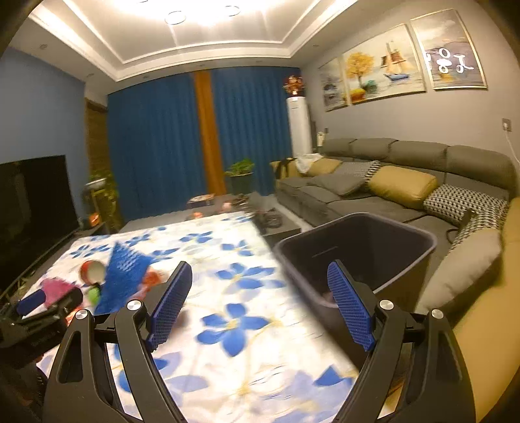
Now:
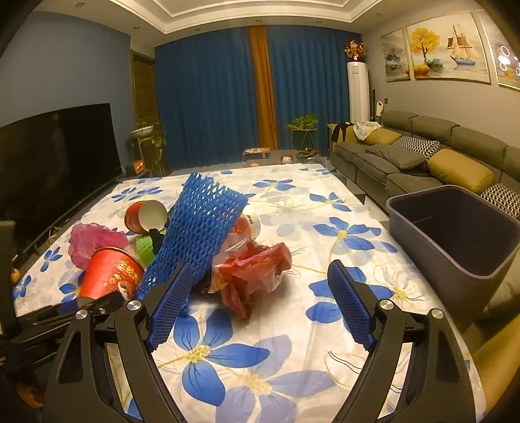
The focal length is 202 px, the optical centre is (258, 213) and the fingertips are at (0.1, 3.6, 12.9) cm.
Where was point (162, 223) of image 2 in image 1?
[102, 278]
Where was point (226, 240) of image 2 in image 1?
[138, 290]
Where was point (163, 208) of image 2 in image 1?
[103, 266]
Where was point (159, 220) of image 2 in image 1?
[100, 275]
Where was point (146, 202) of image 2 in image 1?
[92, 262]
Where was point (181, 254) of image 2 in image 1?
[112, 300]
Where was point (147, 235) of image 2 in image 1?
[95, 287]
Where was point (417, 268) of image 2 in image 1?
[301, 299]
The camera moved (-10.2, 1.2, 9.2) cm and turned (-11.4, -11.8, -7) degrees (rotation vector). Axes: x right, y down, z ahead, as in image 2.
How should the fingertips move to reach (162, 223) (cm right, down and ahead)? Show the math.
Same point in image 1: (102, 278)
Lens distortion: too large to triangulate
Estimated depth ~ 29.9 cm
Right of the camera ~ -15.6 cm
Down from the camera ~ 1.7 cm
From the fingertips = (right, down, depth) - fingertips = (-15.6, 1.7, 29.9) - (0.1, 3.6, 12.9) = (-15.7, -1.9, 17.0) cm
Between the fingers? no
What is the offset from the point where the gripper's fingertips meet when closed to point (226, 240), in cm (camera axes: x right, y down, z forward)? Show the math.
Same point in image 1: (138, 290)
Lens distortion: too large to triangulate
Estimated depth ~ 21.3 cm
Right of the camera = (x - centre x) * depth / focal length = (226 - 258) * 21.3 / 202 = -3.4 cm
Down from the camera = (y - centre y) * depth / focal length = (240 - 213) * 21.3 / 202 = 2.8 cm
From the fingertips = (right, down, depth) - fingertips = (-3.4, 2.8, 21.3) - (0.1, 3.6, 12.9) = (-3.5, -0.8, 8.4) cm
Between the fingers? no
